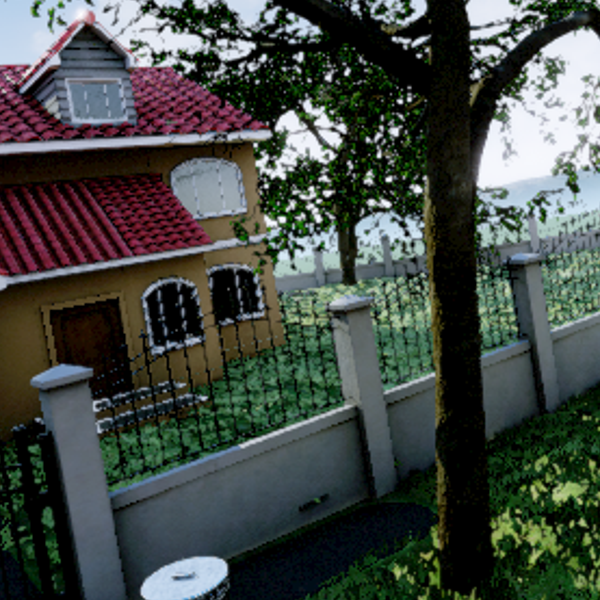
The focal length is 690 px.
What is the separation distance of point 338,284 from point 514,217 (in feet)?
32.2

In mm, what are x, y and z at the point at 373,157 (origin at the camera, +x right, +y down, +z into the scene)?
(1046, -2028, 9531)

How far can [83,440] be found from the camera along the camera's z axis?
22.7ft

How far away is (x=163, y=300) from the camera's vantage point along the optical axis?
53.2 ft

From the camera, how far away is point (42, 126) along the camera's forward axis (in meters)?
16.6

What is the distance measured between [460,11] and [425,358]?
33.1ft

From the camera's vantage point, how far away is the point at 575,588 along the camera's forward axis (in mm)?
6126

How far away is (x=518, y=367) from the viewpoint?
1089cm

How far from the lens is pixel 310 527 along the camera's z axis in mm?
8478

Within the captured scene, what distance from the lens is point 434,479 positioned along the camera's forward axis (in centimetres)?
913

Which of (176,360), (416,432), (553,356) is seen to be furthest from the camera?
(176,360)

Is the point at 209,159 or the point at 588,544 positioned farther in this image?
the point at 209,159

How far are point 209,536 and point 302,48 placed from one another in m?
5.47

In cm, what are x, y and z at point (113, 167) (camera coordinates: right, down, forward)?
(-471, -343, 1768)

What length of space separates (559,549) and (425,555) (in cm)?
129

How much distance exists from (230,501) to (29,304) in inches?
331

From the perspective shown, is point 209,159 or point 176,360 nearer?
point 176,360

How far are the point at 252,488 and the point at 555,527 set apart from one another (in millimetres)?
3320

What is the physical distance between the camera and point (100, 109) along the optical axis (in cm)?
1755

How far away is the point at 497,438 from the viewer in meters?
10.4

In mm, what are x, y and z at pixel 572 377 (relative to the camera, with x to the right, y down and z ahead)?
(4658, 1284, 11699)

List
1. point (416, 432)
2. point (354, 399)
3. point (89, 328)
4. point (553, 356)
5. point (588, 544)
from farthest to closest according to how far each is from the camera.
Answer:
1. point (89, 328)
2. point (553, 356)
3. point (416, 432)
4. point (354, 399)
5. point (588, 544)

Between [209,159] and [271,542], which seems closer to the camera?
[271,542]
